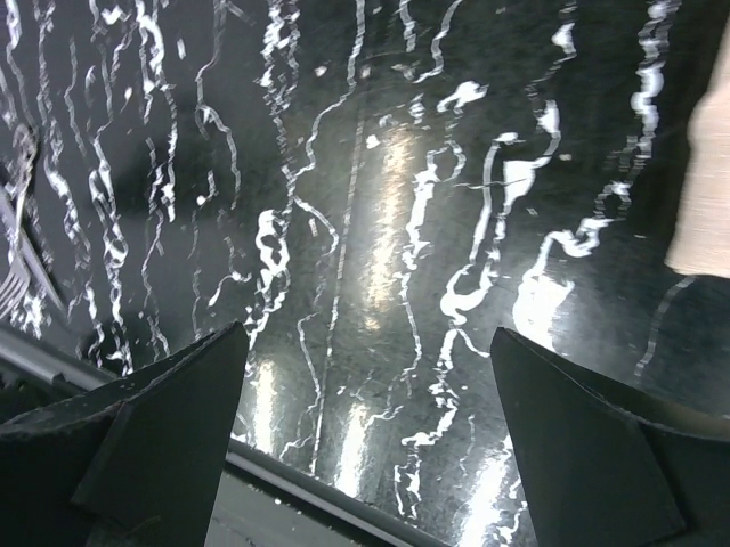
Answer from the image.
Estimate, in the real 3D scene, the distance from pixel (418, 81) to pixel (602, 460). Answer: It's about 19.9 centimeters.
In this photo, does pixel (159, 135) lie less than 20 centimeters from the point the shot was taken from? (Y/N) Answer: N
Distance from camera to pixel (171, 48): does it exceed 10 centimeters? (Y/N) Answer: Y
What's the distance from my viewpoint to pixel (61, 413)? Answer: Roughly 7.7 centimeters from the viewpoint.
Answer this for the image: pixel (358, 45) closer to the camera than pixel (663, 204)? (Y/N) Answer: N
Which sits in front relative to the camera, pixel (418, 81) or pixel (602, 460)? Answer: Pixel (602, 460), it seems.
